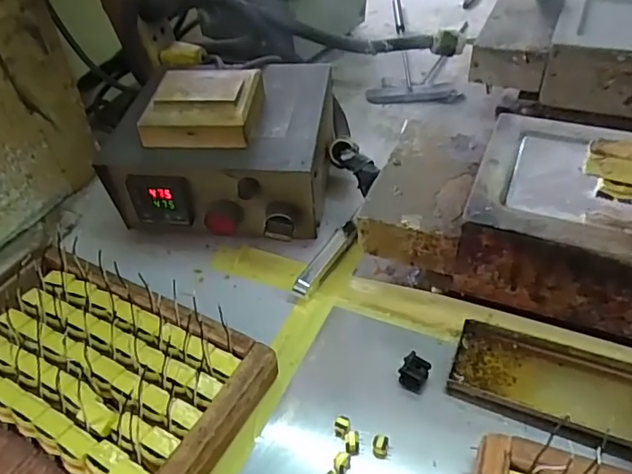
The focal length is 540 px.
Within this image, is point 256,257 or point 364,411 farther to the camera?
point 256,257

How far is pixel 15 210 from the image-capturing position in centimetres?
48.3

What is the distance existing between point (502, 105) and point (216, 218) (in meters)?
0.352

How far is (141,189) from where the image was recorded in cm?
43.6

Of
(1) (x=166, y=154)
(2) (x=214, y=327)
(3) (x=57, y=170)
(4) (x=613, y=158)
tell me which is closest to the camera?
(4) (x=613, y=158)

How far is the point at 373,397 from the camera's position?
37.1 cm

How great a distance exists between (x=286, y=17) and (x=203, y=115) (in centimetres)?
27.8

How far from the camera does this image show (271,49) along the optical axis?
25.47 inches

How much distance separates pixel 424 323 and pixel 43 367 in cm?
26.9

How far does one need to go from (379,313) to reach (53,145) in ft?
1.124

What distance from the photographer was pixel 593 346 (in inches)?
14.74

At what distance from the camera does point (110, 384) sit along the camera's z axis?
353 millimetres

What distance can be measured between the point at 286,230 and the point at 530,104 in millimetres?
320

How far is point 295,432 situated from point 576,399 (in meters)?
0.186

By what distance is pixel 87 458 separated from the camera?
31.8cm

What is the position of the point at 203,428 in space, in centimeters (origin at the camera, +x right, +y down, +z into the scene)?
(-6.8, 11.5, 32.1)

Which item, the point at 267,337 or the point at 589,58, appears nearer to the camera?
the point at 267,337

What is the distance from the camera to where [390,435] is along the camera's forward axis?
0.350 meters

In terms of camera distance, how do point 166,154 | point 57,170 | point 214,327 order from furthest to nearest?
point 57,170 > point 166,154 > point 214,327

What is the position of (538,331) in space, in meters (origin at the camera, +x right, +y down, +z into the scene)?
(0.155, 0.066, 0.387)

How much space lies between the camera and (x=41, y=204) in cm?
50.9

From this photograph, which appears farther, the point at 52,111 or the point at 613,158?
the point at 52,111

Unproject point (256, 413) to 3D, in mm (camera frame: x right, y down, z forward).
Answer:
(-40, 118, 359)
